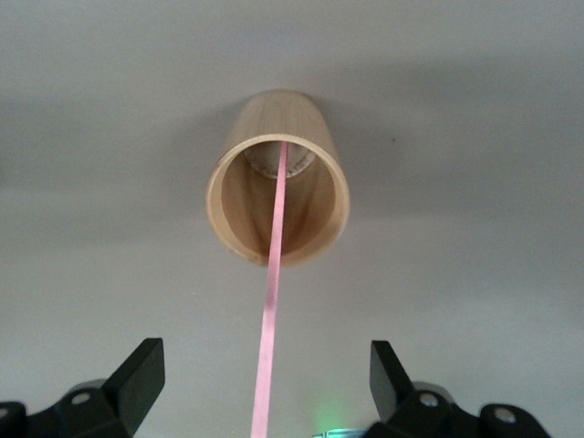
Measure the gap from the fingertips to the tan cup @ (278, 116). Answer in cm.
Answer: 12.5 centimeters
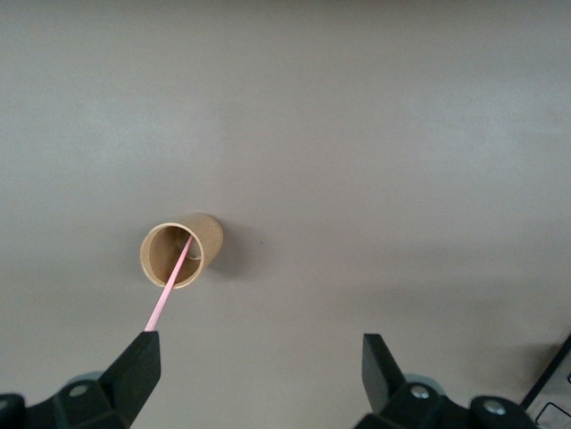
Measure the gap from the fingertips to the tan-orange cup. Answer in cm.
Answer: 34.7 centimeters
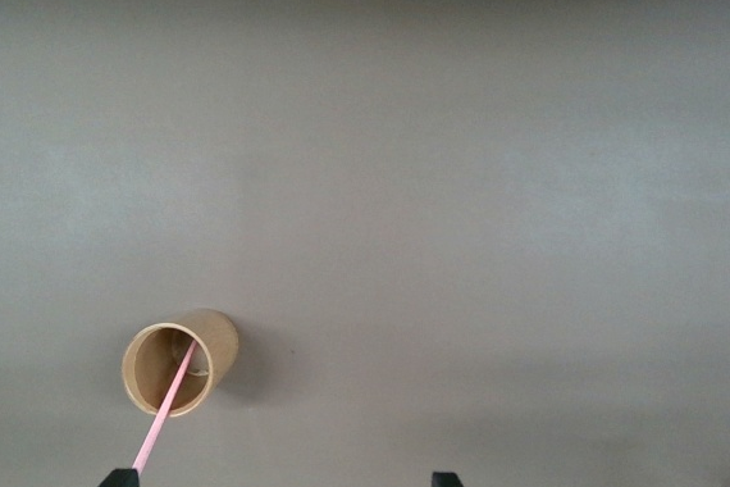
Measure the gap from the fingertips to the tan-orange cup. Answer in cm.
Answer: 34.7 centimeters
